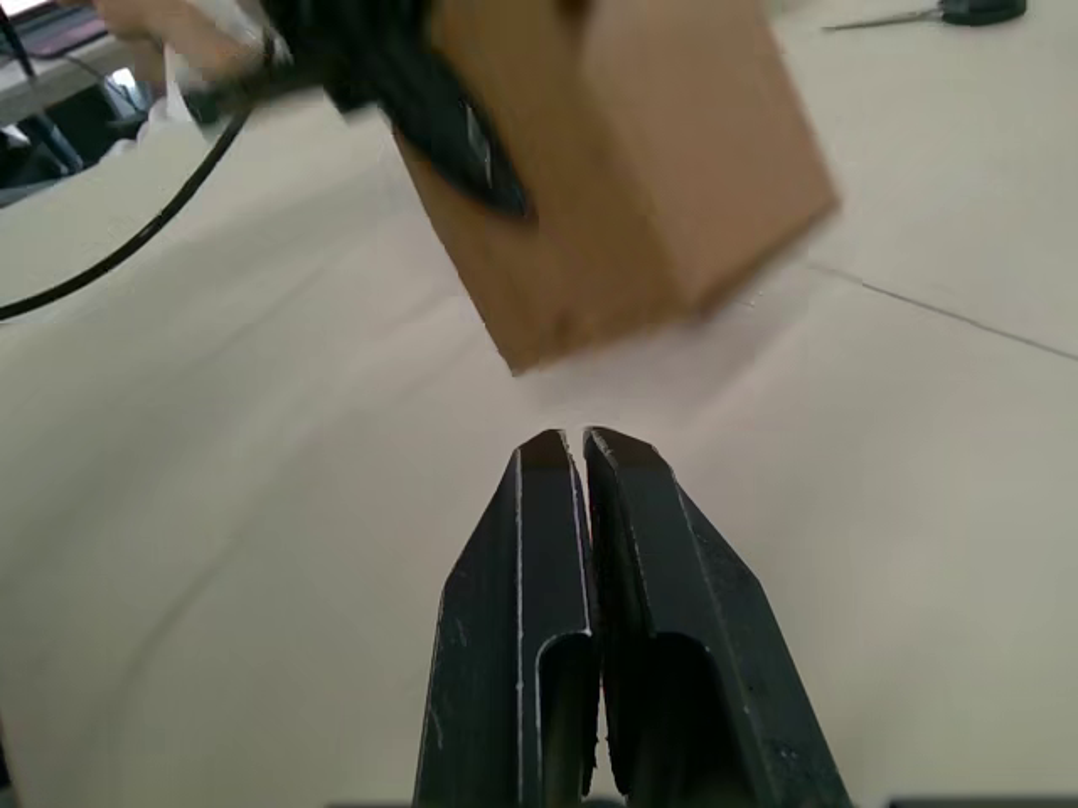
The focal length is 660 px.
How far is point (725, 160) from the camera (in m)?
0.173
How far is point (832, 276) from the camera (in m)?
0.287
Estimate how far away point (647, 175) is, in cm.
15.7
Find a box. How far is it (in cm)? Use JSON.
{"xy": [649, 118], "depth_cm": 15.7}
